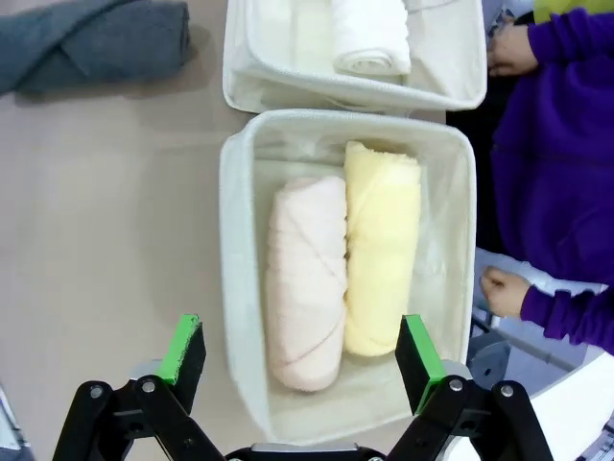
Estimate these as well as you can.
From where this photo was taken, how far away is the pale pink towel at (305, 279) (mm)? Roughly is fine. Don't use digits.
Three hundred twenty millimetres

I need the actual distance from the pale pink towel at (305, 279) to the yellow towel at (381, 245), not the on-screen one. Give it in mm. Roughly is fine. Don't use digits.
Seventy-nine millimetres

How far does the yellow towel at (381, 245) lie from the point of view of this shot (mm)? Roughly is fine. Don't use digits.
Three hundred twenty-six millimetres

Could you estimate how far the white towel at (369, 36) is from the camera (mm)? Roughly is fine. Don't use digits.
Two hundred ninety-four millimetres

Between the spot at pixel (50, 287) and the white towel at (369, 36), how far is it (mm)? Roughly is fine. Don't use digits.
Four hundred eighteen millimetres

What's the depth to the spot at pixel (322, 264) (mm)? Roughly is fine. Don't use digits.
Three hundred twenty-two millimetres

Next: the spot at pixel (514, 397) or the spot at pixel (206, 66), which is closer to the camera?
The spot at pixel (514, 397)

